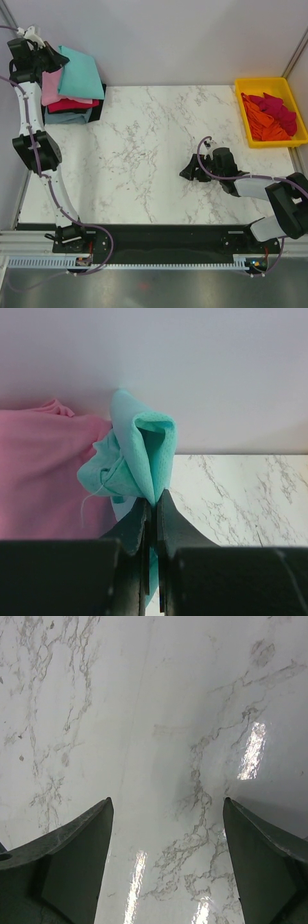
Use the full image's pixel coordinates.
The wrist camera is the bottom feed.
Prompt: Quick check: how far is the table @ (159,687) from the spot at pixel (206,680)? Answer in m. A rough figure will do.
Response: My estimate is 0.04 metres.

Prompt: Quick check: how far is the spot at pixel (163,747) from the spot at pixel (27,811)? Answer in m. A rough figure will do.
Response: My estimate is 0.22 metres.

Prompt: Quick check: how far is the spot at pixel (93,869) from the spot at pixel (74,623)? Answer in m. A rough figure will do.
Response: My estimate is 0.21 metres.

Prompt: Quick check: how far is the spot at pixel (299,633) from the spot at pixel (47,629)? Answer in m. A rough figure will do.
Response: My estimate is 0.23 metres.

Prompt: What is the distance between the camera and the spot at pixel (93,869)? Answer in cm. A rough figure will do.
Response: Approximately 11 centimetres.

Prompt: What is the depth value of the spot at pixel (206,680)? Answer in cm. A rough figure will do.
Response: Its depth is about 15 centimetres.

